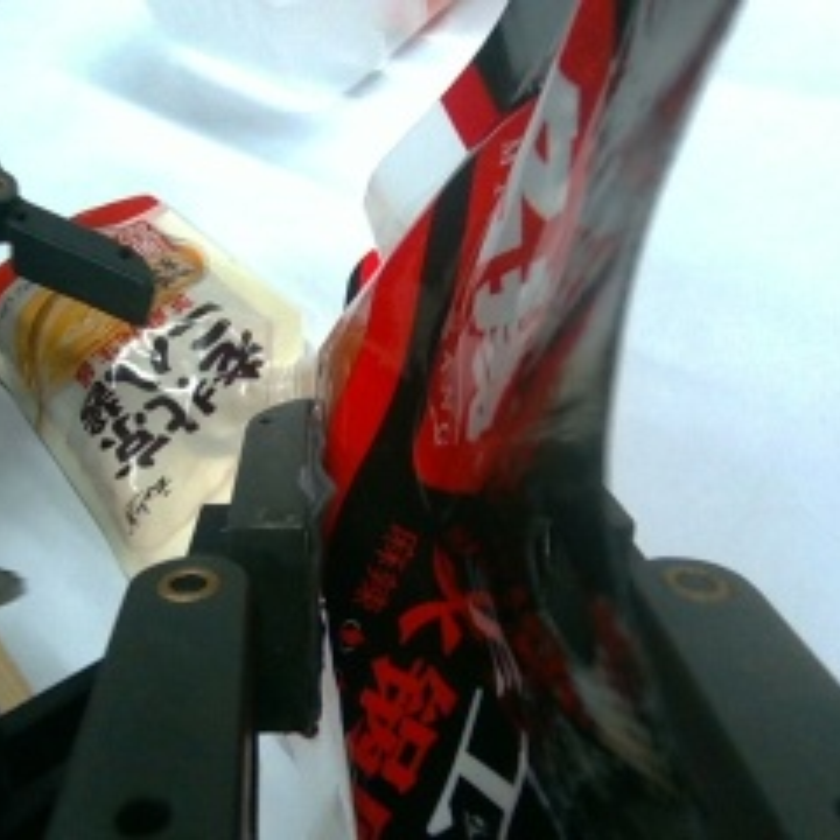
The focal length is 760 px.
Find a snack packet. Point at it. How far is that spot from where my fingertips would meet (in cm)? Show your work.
Where the fingertips would meet: pixel (387, 477), depth ≈ 11.2 cm
Snack packet: pixel (141, 397), depth ≈ 23.7 cm
Ahead = object depth − fingertip depth = 23.7 − 11.2 = 12.5 cm
Right of the fingertips ≈ -6.6 cm
Down from the fingertips ≈ -1.6 cm
Total distance = √(ahead² + right² + down²) = √(12.5² + (-6.6)² + (-1.6)²) = 14.2 cm
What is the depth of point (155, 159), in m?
0.33
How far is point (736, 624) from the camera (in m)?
0.07
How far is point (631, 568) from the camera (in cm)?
7.2
